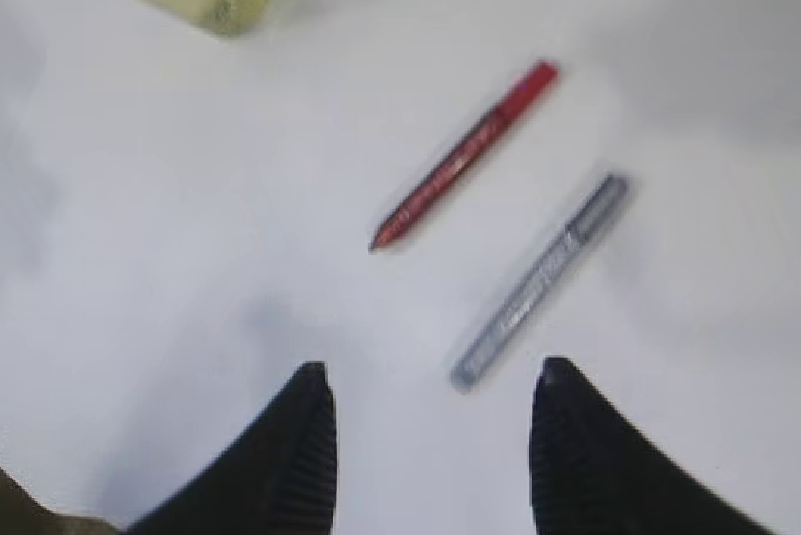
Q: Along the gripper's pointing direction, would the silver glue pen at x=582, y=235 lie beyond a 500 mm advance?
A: no
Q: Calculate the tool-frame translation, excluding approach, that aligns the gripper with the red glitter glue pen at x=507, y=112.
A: Shift 43 mm right and 22 mm down.
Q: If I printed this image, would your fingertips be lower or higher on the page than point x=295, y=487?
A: The fingertips are higher in the image.
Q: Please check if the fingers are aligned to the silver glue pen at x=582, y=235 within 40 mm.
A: no
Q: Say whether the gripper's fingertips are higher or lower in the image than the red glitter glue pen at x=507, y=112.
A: The gripper's fingertips are lower in the image.
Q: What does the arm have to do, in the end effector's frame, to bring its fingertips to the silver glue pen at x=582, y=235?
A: You'd move 76 mm right, 70 mm down and 206 mm forward.
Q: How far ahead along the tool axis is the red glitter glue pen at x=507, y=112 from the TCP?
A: Close to 247 mm.
